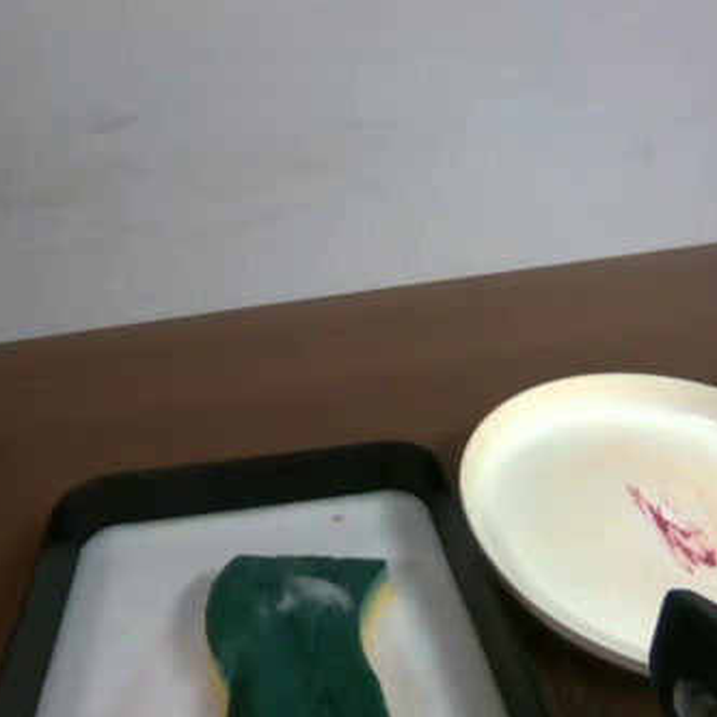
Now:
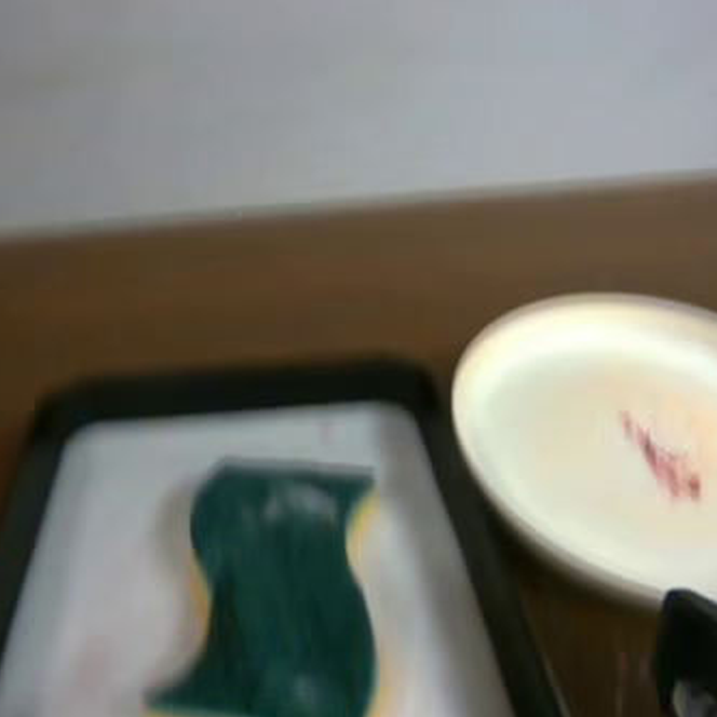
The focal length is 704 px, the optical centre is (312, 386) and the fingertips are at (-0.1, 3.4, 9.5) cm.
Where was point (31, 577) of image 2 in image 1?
[50, 684]
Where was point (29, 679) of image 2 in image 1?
out of view
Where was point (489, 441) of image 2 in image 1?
[498, 522]
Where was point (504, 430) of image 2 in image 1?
[513, 510]
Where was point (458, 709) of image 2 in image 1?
out of view
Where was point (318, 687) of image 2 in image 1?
out of view
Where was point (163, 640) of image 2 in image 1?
out of view
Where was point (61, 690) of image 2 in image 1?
out of view
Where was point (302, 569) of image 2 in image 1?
[318, 661]
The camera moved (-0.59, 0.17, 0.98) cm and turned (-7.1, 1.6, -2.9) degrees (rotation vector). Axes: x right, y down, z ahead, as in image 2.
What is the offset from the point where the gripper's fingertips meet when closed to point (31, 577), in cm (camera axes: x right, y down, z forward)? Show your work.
In image 1: (50, 684)
Lens distortion: small
Without the rotation = (50, 684) rotated by (7.1, -1.6, 2.9) degrees = (27, 575)
Shift in x = 27 - 31 = -4 px, too small to triangulate
Depth by eye: about 28.4 cm
Right of the camera = (x - centre x) * depth / focal length = (31 - 312) * 28.4 / 704 = -11.3 cm
Down from the camera = (y - centre y) * depth / focal length = (577 - 386) * 28.4 / 704 = 7.7 cm
Offset = (right, down, depth) - fingertips = (-11.3, 7.7, 28.4) - (-0.1, 3.4, 9.5) = (-11.2, 4.3, 18.9) cm
If I closed now, would that point be between the fingertips? no
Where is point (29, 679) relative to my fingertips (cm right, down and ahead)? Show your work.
In image 1: out of view, so can't triangulate
Depth by eye: about 24.8 cm
Right of the camera: about -10.1 cm
Down from the camera: about 10.4 cm
Offset = (right, down, depth) - fingertips = (-10.1, 10.4, 24.8) - (-0.1, 3.4, 9.5) = (-10.0, 7.0, 15.3) cm
If I closed now, would that point be between the fingertips? no
